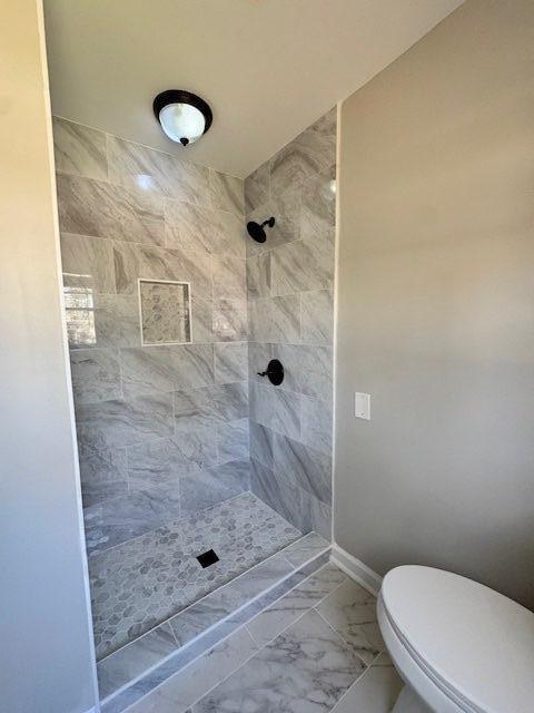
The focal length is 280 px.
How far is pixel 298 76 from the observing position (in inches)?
47.6

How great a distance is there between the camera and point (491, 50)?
88cm

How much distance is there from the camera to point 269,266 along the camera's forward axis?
1.84 metres

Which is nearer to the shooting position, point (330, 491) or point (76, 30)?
point (76, 30)

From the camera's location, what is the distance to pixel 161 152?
66.7 inches

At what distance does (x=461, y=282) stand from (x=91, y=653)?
1731 mm

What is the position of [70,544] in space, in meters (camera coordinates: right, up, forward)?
(-0.57, -0.55, 0.82)

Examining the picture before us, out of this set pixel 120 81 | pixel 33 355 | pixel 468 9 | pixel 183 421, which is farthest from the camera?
pixel 183 421

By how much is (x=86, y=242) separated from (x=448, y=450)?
1989mm

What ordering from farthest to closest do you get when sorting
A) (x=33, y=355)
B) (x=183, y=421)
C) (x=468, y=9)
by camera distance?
1. (x=183, y=421)
2. (x=468, y=9)
3. (x=33, y=355)

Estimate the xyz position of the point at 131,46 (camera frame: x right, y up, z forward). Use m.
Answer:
(-0.51, 1.18, 1.06)

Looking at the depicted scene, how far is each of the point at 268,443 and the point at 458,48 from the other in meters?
2.08

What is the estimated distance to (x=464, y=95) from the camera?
0.95 meters

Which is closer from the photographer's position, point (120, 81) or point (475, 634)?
point (475, 634)

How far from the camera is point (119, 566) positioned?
5.20ft

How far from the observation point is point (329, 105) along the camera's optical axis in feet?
4.47

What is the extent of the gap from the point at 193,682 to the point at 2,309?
143 centimetres

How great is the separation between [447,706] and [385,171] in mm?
1684

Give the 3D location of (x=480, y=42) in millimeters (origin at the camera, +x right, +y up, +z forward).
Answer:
(688, 1011, 901)

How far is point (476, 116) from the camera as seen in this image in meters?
0.93

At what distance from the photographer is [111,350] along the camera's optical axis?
1617mm

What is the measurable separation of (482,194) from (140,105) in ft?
5.03
